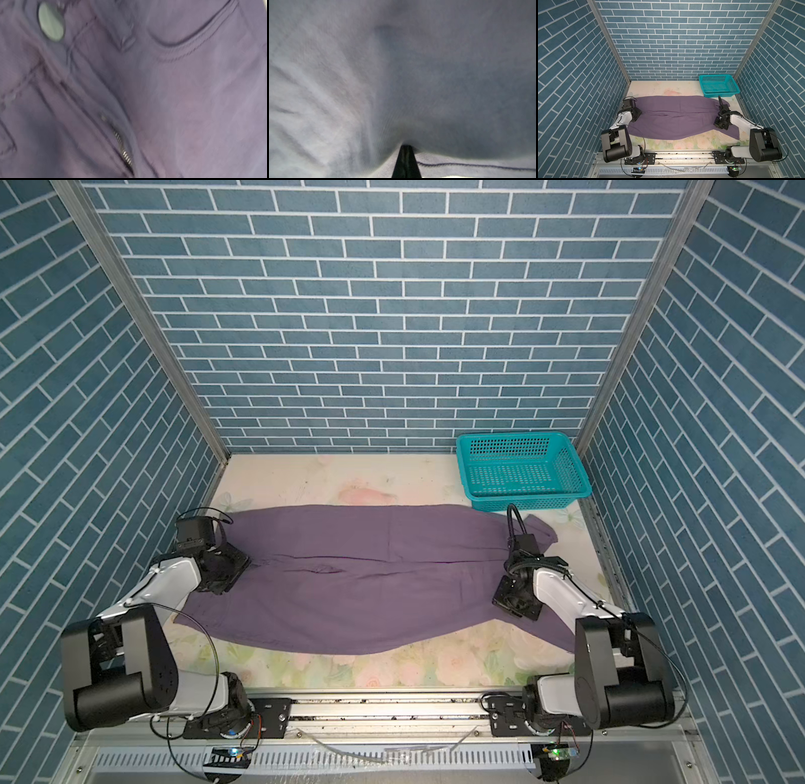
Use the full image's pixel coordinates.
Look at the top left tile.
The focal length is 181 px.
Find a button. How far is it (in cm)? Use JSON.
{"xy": [51, 20], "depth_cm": 11.2}
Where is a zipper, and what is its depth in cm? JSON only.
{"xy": [123, 147], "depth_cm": 14.0}
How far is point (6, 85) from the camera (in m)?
0.11
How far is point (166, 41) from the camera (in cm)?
14.5
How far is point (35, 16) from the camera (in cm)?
10.9
